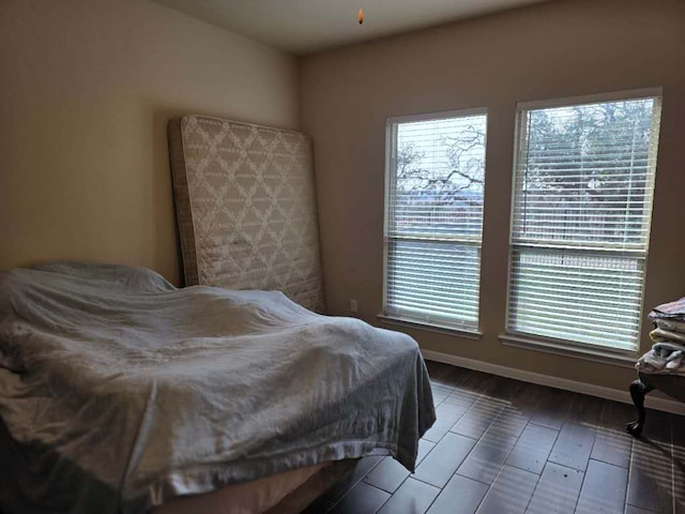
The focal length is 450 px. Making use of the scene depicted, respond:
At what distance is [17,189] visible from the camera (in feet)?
8.24

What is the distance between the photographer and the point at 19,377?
189cm

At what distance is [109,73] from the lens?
2889mm

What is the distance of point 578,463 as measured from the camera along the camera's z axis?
2.36m

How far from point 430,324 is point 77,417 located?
2833 millimetres

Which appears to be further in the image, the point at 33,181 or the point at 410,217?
the point at 410,217

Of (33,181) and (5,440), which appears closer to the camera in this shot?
(5,440)

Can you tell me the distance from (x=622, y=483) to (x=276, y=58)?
12.9ft

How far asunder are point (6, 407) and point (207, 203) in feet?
6.26

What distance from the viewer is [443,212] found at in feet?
12.1

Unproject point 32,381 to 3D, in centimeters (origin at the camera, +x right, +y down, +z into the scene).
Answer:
(-123, 50, 180)

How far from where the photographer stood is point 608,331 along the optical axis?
3.09 metres

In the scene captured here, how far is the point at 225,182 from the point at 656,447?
3.23 metres

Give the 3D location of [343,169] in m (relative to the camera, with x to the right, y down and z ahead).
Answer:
(0.00, -0.80, 4.14)

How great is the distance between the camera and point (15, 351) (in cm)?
200

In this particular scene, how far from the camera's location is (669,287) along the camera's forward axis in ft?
9.39

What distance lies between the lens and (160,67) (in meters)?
3.17

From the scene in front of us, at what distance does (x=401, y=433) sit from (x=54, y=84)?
107 inches

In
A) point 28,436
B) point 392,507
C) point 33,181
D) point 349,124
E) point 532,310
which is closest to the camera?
point 28,436

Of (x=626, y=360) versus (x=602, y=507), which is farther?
(x=626, y=360)

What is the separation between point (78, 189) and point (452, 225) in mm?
2660

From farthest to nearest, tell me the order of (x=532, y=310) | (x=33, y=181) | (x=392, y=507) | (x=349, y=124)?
(x=349, y=124) → (x=532, y=310) → (x=33, y=181) → (x=392, y=507)

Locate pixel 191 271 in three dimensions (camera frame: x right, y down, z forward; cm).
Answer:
(-109, 10, 326)
